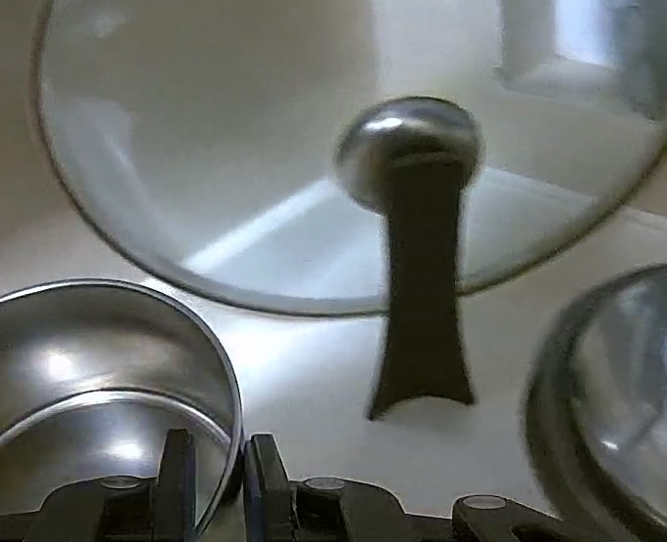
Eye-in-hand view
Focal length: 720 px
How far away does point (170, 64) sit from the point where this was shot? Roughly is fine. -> Estimated at 39cm.
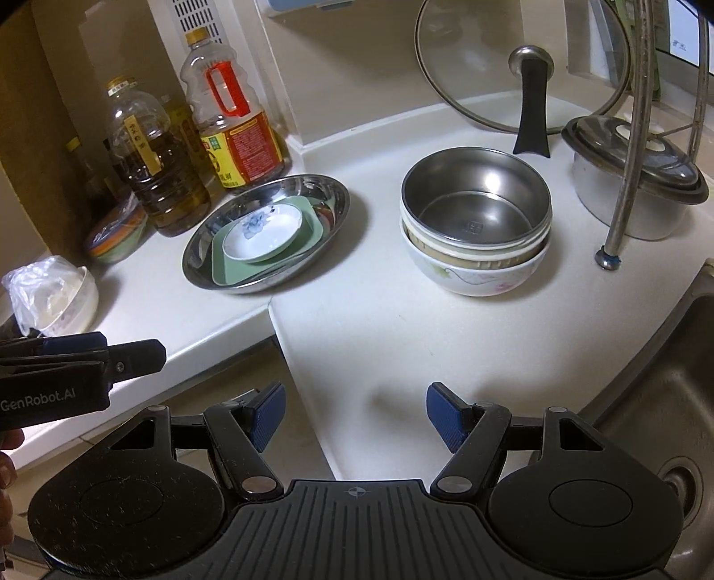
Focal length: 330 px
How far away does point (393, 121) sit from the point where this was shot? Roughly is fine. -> Estimated at 46cm.
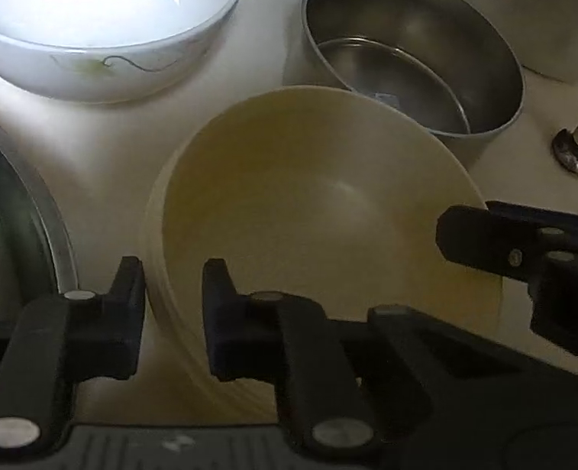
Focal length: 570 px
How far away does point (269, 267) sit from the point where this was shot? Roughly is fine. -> Estimated at 19cm.
